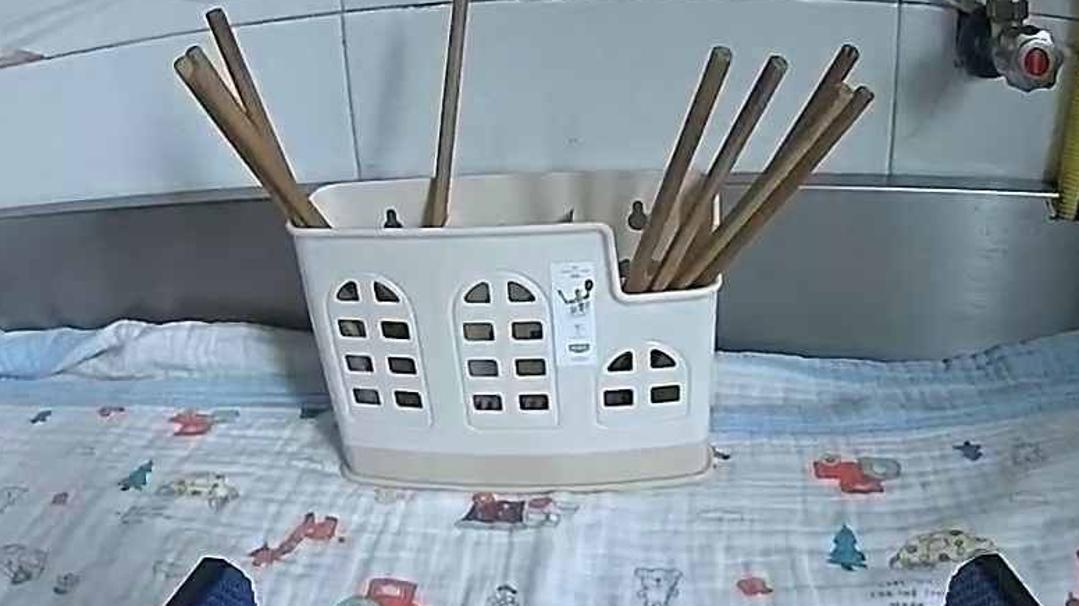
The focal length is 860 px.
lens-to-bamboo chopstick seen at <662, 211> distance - 37 centimetres
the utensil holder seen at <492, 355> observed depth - 39 centimetres
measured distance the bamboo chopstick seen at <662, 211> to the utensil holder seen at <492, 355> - 10 centimetres
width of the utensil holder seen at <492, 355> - 19 centimetres
